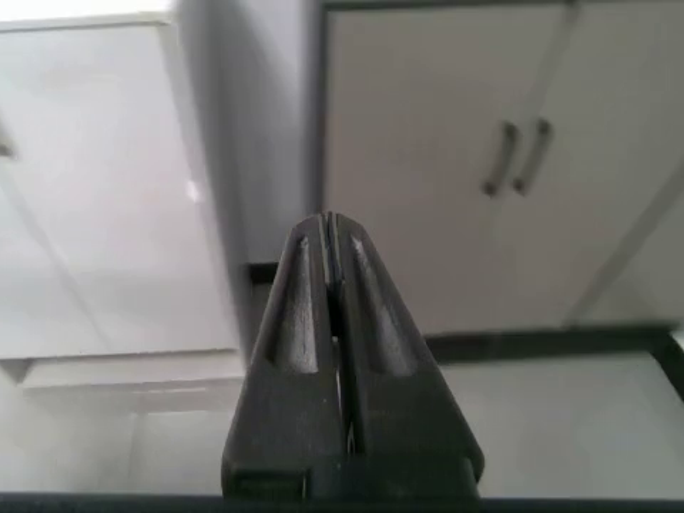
the spot at <602, 405> camera distance ... 118.5 cm
the spot at <80, 458> camera distance ... 95.8 cm
the spot at <12, 431> camera distance ... 97.1 cm
